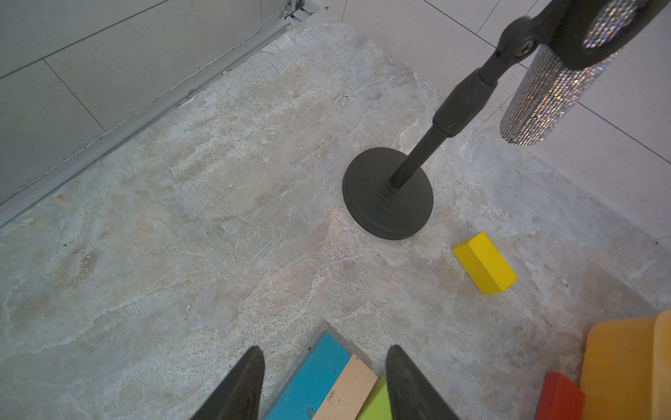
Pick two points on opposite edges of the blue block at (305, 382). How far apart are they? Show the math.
Actual size ≈ 3.0 cm
Opposite edges: (293, 374), (325, 396)
Size in pixels = √((325 − 293)² + (396 − 374)²) = 39 px
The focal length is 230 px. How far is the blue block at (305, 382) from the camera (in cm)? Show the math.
Distance from the camera = focal length × actual size ÷ size in pixels = 230 × 3.0 ÷ 39 = 17.7 cm
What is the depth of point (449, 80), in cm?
37.6
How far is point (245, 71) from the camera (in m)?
0.311
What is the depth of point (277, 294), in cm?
22.2
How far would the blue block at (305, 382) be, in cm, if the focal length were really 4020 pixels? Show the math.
Distance from the camera = focal length × actual size ÷ size in pixels = 4020 × 3.0 ÷ 39 = 309.2 cm
